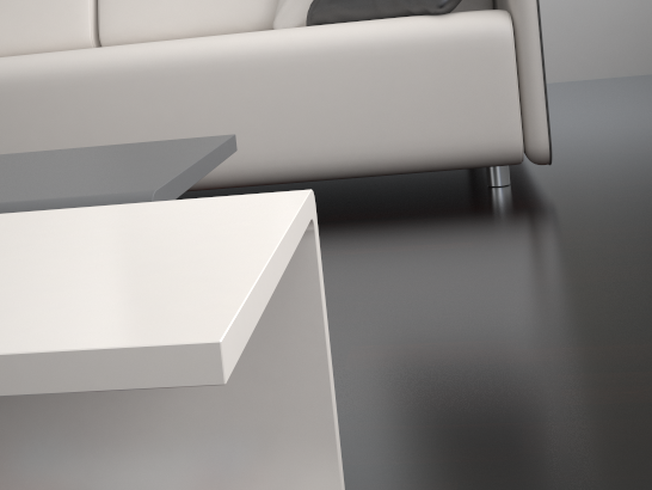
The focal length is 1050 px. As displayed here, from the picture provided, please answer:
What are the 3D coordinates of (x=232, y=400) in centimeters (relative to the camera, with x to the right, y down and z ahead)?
(-6, 10, 68)

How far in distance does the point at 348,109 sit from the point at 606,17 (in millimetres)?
2535

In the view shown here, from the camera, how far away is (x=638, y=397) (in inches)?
43.9

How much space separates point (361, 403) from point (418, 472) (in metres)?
0.18

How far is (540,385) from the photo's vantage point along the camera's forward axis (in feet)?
3.84

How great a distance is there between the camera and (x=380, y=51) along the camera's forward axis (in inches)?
84.4

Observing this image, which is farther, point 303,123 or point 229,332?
point 303,123

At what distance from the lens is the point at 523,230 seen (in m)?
1.87

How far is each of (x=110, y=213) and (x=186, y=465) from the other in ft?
0.57

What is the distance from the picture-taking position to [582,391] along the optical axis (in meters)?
1.14

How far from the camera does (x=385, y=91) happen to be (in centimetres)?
216

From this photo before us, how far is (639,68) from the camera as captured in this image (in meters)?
4.38

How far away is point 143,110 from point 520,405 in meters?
1.32

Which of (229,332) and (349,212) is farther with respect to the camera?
(349,212)

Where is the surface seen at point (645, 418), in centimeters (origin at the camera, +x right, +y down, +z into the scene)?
(31, 16, 106)

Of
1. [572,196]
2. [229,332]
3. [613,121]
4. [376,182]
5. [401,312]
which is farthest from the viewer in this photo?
[613,121]

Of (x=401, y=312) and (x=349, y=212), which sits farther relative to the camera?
(x=349, y=212)

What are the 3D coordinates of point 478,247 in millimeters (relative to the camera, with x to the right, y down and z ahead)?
(252, 3, 1780)

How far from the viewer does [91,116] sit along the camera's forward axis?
2232 millimetres

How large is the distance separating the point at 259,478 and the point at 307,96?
156 cm

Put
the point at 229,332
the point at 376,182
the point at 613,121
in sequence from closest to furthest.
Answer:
the point at 229,332 → the point at 376,182 → the point at 613,121

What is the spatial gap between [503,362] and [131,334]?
2.98 feet

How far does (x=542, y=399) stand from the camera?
113 centimetres
